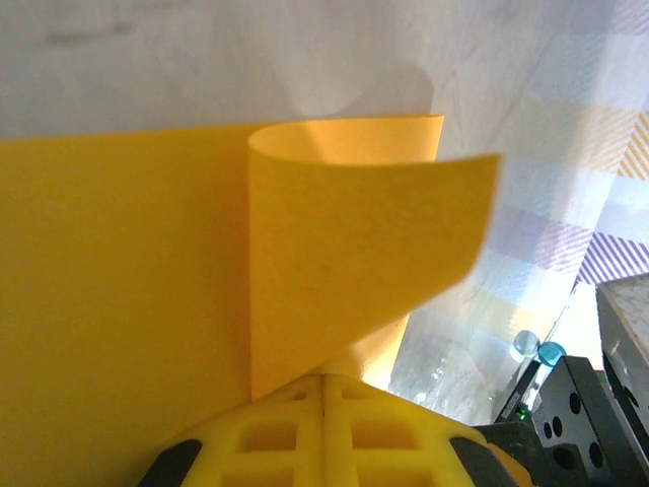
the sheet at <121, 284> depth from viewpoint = 5.0 centimeters
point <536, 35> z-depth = 12.5 centimeters
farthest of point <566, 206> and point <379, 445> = Point <566, 206>
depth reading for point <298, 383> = 8.4 centimeters
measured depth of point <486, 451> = 6.0 centimeters
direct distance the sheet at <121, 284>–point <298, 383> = 4.6 centimeters
